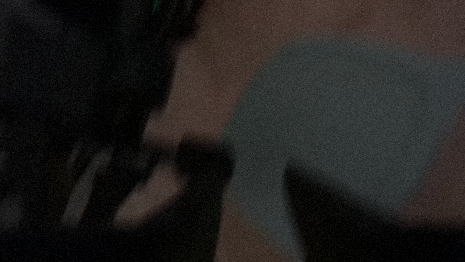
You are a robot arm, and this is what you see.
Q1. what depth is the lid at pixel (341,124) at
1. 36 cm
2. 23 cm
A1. 2. 23 cm

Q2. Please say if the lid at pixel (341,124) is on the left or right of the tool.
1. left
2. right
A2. 2. right

